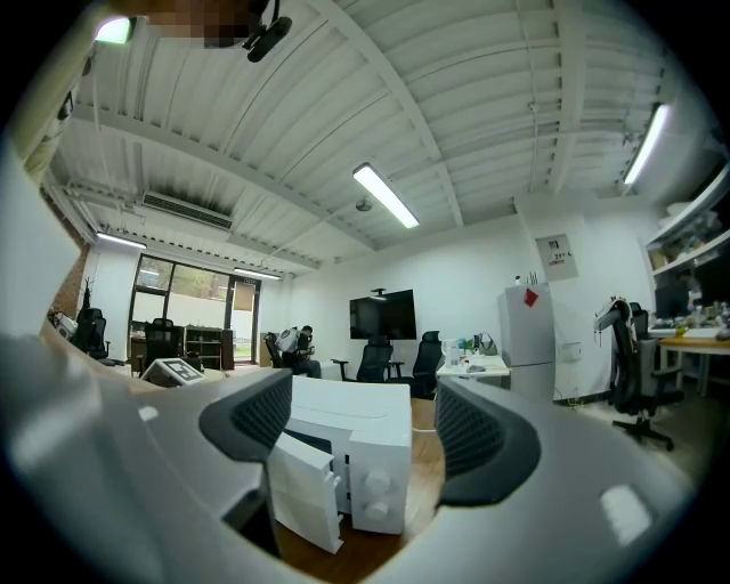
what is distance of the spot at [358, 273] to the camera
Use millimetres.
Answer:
approx. 3754 mm
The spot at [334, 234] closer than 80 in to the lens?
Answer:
no
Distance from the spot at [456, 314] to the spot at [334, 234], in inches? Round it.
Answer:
approx. 102 in
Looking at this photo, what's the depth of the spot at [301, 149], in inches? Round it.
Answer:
approx. 64 in
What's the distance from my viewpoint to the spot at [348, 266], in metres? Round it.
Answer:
approx. 3.94 m
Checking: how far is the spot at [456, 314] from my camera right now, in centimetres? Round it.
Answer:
approx. 256 cm
